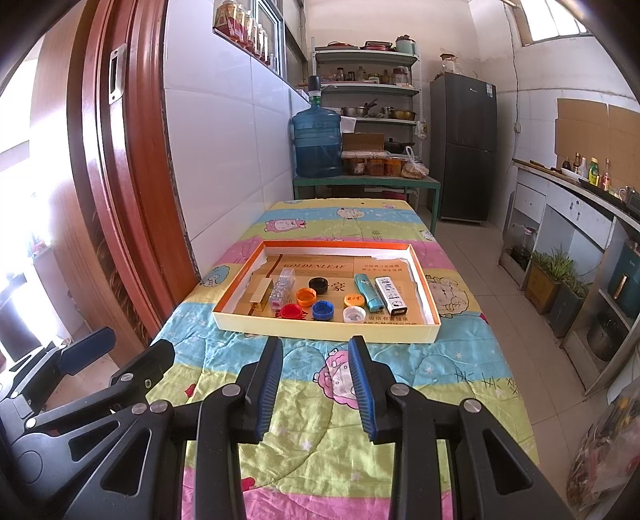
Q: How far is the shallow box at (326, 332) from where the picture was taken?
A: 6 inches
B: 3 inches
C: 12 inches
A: C
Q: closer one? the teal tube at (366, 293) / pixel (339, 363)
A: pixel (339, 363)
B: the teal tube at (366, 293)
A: A
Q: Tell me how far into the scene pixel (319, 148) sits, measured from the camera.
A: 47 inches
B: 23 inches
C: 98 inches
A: A
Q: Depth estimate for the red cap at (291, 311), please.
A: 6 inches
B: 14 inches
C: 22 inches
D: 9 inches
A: B
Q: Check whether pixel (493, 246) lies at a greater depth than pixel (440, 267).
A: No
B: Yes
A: B
